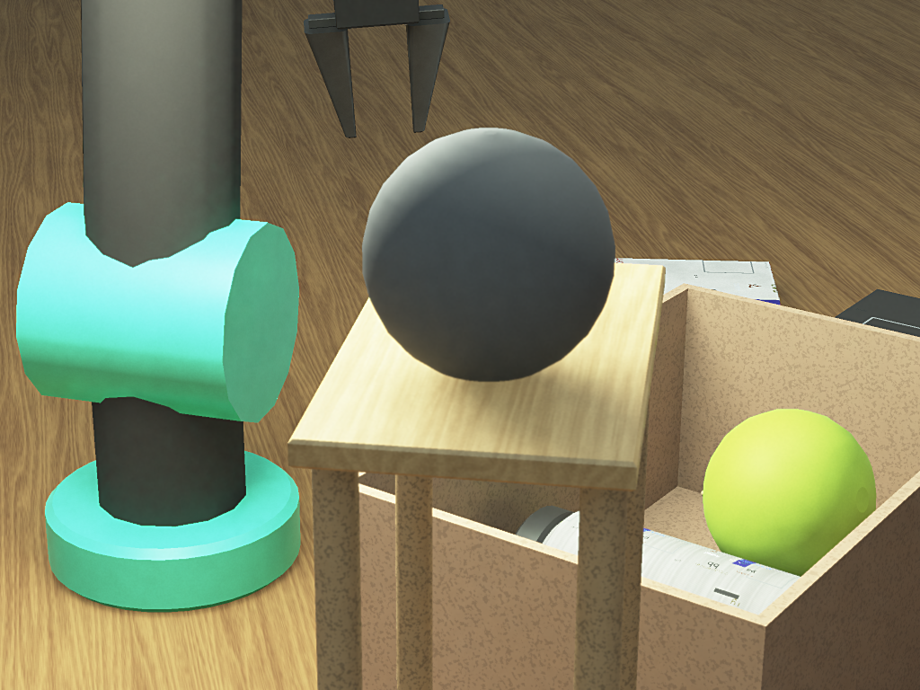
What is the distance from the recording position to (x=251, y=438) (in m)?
1.109

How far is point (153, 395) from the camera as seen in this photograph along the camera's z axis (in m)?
0.898

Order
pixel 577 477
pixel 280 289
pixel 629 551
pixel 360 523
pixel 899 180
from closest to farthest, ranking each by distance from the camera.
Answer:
1. pixel 577 477
2. pixel 629 551
3. pixel 360 523
4. pixel 280 289
5. pixel 899 180

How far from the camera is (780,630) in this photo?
689 millimetres

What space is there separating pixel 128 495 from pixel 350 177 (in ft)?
2.338

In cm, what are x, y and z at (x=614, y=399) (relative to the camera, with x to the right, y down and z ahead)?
(4.0, 1.4, 49.3)

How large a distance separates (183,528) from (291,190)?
67.5cm

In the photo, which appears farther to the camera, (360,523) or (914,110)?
(914,110)

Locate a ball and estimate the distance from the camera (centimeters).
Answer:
[489, 255], 46.4 centimeters

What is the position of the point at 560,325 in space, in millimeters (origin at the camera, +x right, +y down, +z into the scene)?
(25, -5, 476)

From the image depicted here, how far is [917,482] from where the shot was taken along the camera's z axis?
0.786 metres

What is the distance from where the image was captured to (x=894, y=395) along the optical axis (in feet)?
3.119

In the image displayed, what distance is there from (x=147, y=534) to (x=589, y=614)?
1.562 ft

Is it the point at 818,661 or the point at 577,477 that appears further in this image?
the point at 818,661

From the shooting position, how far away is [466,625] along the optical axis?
76.3 cm

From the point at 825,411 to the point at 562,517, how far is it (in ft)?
0.599

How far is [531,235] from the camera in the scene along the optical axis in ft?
1.527

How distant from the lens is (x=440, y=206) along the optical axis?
18.43 inches
